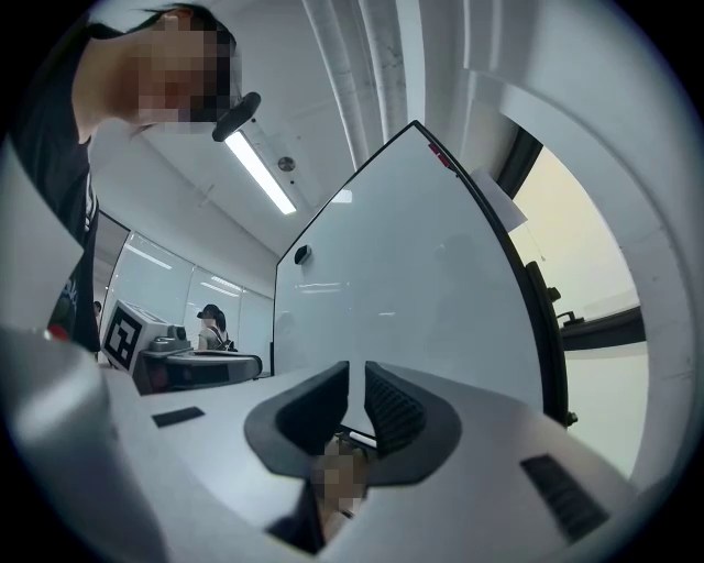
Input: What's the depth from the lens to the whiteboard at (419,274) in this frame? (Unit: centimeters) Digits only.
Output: 35
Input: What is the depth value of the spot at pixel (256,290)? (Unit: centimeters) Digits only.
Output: 353
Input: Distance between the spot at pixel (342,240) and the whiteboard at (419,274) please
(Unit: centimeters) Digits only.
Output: 34
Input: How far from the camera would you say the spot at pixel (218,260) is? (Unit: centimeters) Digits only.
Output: 277
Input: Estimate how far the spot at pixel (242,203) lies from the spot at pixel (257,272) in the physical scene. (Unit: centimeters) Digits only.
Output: 160
